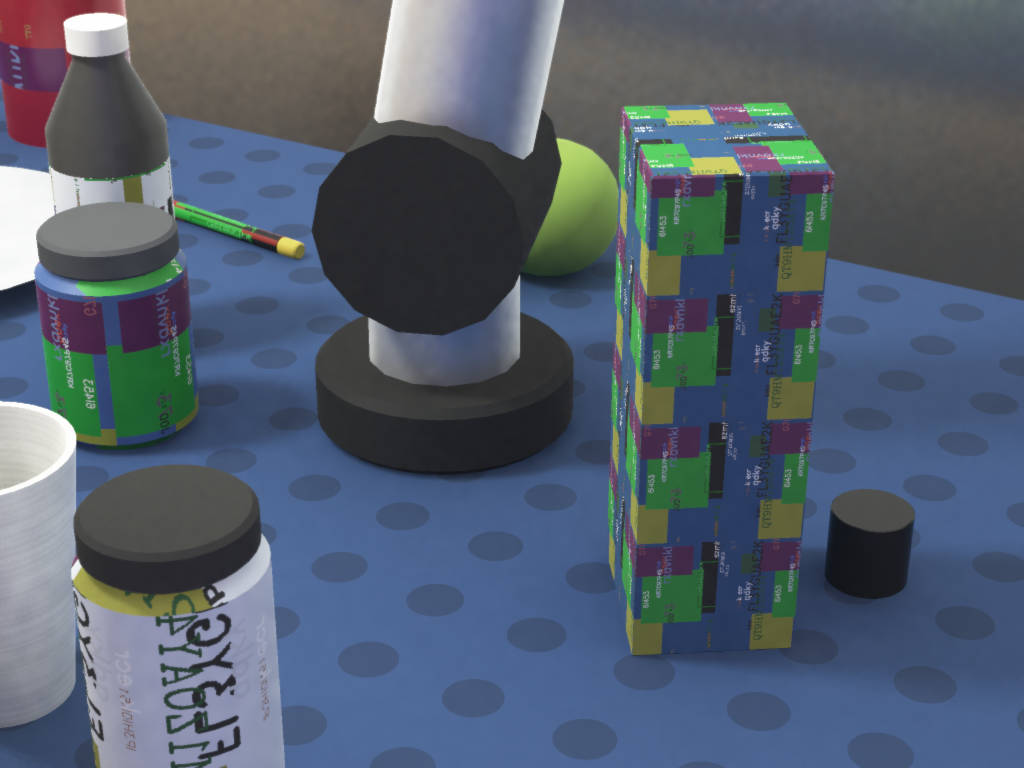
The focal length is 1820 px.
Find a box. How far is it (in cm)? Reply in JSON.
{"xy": [714, 372], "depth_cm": 66.4}
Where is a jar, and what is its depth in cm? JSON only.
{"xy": [177, 622], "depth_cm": 55.5}
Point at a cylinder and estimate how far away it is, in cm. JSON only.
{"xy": [869, 543], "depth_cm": 74.3}
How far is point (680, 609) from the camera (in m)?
0.71
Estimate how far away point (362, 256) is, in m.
0.81
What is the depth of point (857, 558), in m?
0.75
